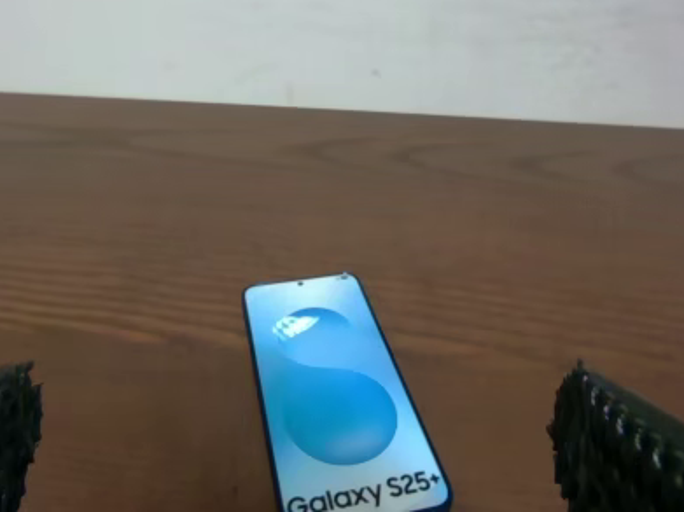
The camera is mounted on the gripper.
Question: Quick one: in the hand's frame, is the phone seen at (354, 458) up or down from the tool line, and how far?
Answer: 147 millimeters down

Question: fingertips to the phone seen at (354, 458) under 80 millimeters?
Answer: no

